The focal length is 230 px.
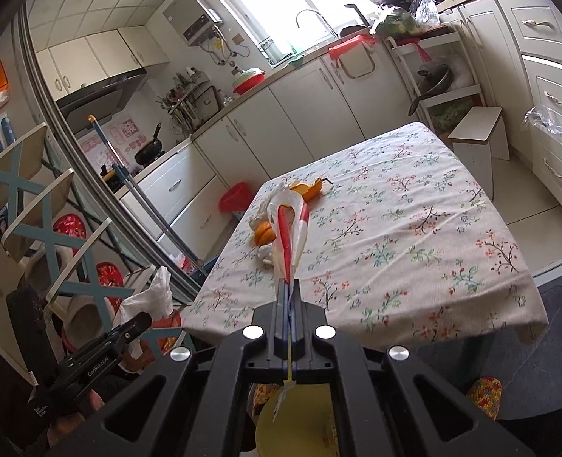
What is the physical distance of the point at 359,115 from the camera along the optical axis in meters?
1.73

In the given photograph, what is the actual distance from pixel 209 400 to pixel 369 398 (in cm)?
4.5

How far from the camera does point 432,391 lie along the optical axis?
0.05 metres

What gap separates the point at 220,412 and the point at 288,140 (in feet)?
7.26

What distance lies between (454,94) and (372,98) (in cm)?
69.9

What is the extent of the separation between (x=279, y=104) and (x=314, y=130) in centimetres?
41.1

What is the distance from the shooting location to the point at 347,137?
6.131 ft

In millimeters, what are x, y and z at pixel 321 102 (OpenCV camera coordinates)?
(344, -1110, 1812)

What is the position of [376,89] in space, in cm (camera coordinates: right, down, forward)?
(77.8, -115.4, 155.2)

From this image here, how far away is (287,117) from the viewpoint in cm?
197.9

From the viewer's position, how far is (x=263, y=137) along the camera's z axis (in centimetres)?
214.3

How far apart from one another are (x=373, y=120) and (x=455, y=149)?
2.979 feet

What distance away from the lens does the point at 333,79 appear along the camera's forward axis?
166.5 cm

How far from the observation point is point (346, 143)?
6.215 ft

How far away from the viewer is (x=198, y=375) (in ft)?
0.22

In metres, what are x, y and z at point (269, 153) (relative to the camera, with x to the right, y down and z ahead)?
(-0.113, -0.729, 2.192)

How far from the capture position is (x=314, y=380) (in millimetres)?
70

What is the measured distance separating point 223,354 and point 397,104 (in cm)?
205.5
